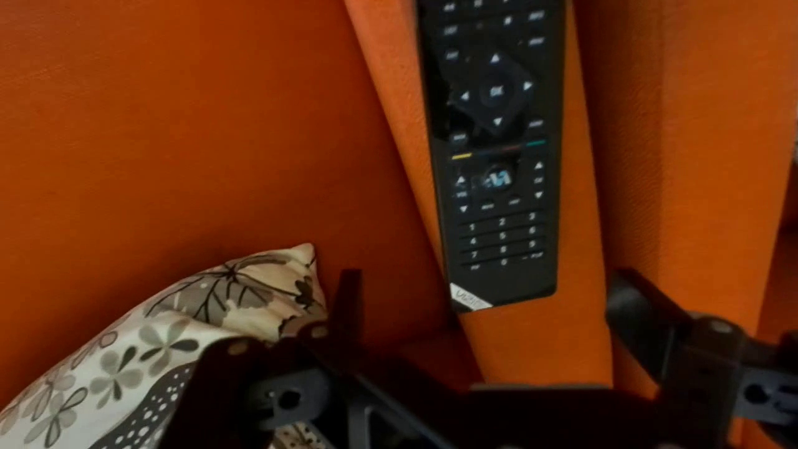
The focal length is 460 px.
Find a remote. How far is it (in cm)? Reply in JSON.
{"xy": [491, 41], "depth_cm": 17.4}
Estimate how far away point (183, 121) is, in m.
0.378
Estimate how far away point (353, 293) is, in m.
0.136
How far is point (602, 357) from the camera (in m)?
0.326
